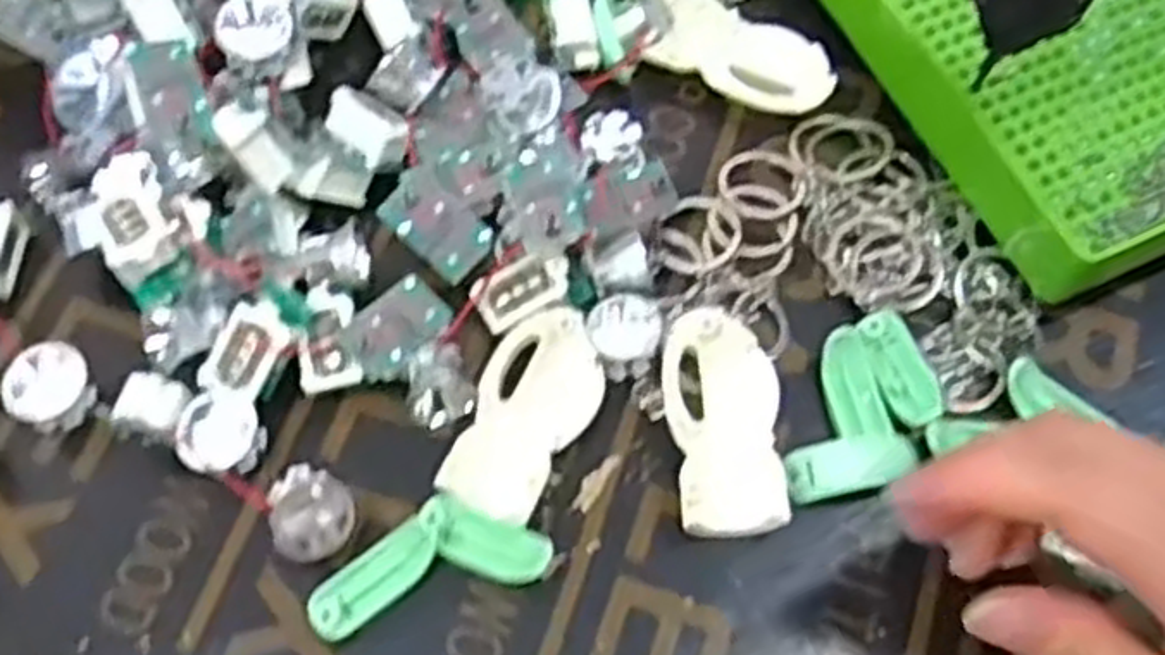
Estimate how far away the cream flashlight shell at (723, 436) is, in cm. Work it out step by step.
Endpoints: (710, 305), (737, 537)
Physical size ≈ 7.1 cm
Size in pixels = sqrt((737 - 710)^2 + (537 - 305)^2) = 234 px
Focal length ≈ 1150 px
Distance = focal length * physical size / size in pixels = 1150 * 7.1 / 234 = 34.9 cm
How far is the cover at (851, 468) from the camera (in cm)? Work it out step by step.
Endpoints: (787, 479), (915, 449)
Physical size ≈ 4.0 cm
Size in pixels = sqrt((915 - 787)^2 + (479 - 449)^2) = 131 px
Distance = focal length * physical size / size in pixels = 1150 * 4.0 / 131 = 35.1 cm
